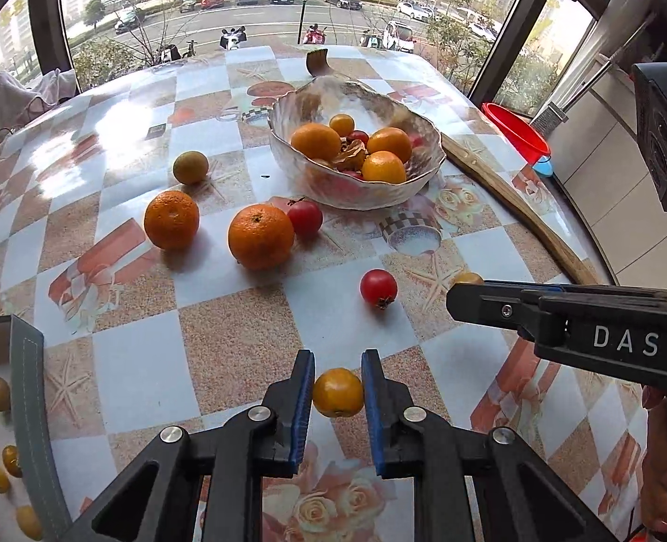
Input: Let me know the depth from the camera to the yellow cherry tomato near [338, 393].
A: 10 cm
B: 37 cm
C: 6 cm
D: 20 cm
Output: A
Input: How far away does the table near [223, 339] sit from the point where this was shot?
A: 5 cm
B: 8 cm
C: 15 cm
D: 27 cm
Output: C
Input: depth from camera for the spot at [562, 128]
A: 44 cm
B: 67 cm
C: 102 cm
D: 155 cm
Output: C
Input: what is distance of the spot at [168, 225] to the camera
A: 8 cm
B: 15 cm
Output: B
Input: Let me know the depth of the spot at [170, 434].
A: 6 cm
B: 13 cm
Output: A
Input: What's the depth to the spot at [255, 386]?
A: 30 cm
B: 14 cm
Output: B
